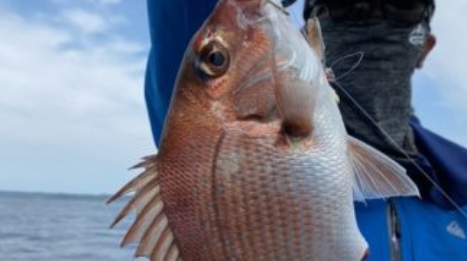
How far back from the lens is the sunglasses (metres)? around 1.31 m
